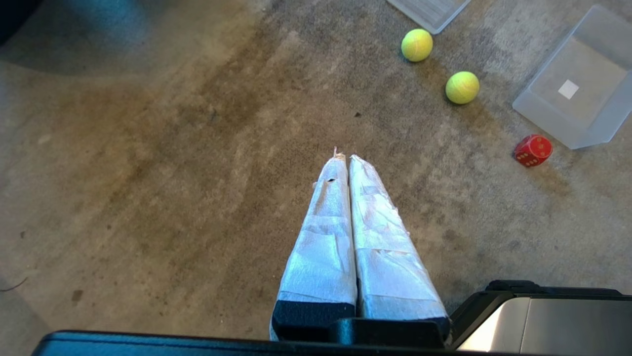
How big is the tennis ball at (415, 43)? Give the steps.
Physical size ≈ 6.5 cm
Edges: (406, 34), (427, 55)
Size in the image = √((427 - 406)² + (55 - 34)²) = 30 px
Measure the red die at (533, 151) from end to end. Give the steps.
Physical size ≈ 5.6 cm
Edges: (522, 140), (543, 161)
Size in the image = √((543 - 522)² + (161 - 140)²) = 30 px
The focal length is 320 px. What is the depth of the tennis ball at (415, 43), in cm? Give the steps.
Depth = focal length × physical size / size in the image = 320 × 6.5 / 30 = 69.3 cm
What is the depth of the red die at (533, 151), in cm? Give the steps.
Depth = focal length × physical size / size in the image = 320 × 5.6 / 30 = 59.7 cm
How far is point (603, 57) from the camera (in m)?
0.73
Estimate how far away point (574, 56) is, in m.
0.73
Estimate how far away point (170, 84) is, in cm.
71.9
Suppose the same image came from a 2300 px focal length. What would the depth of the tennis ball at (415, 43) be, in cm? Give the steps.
Depth = focal length × physical size / size in the image = 2300 × 6.5 / 30 = 498.3 cm
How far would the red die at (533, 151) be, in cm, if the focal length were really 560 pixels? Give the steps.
Depth = focal length × physical size / size in the image = 560 × 5.6 / 30 = 104.5 cm
